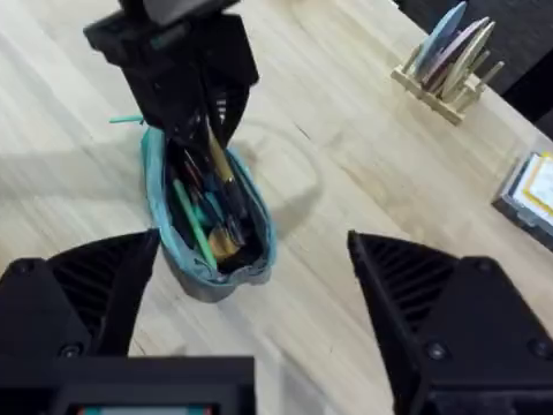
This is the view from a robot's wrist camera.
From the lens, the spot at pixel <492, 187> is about 24.6 inches away.
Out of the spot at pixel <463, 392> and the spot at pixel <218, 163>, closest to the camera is the spot at pixel <463, 392>.
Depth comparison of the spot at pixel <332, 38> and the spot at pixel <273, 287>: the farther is the spot at pixel <332, 38>.
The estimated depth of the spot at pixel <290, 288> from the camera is 19.7 inches.
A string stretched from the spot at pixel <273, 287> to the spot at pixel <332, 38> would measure 16.2 inches.
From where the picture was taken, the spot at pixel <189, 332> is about 18.0 inches away.
